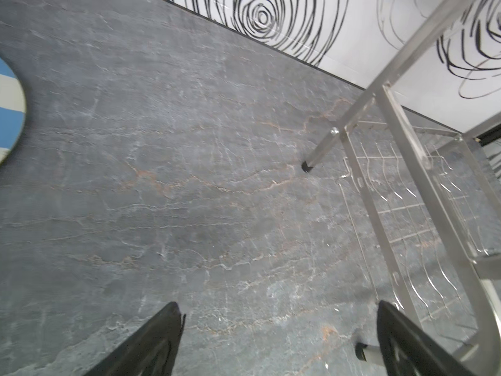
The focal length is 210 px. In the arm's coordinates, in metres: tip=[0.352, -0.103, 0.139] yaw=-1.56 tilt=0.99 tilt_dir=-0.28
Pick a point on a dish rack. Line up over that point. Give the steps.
Dish rack: pixel (462, 268)
Going straight down, the gripper lands at: (223, 308)
Offset right in the image ≈ 0.133 m
Offset up in the image ≈ 0.022 m
Image right, in the arm's axes = (cos(yaw), sin(yaw)) = (cos(-1.56), sin(-1.56)) = (0.011, -1.000)
Image up, in the arm's axes = (-sin(yaw), cos(yaw)) = (1.000, 0.011)
Move = offset right × image right + offset up × image up = 0.133 × (0.011, -1.000) + 0.022 × (1.000, 0.011) = (0.023, -0.133) m
Target = tip + move = (0.352, -0.103) + (0.023, -0.133) = (0.375, -0.236) m
Distance to move = √(0.023² + (-0.133)²) = 0.135 m
Lined up before the move (within 0.02 m)? 0.135 ≥ 0.02, so no
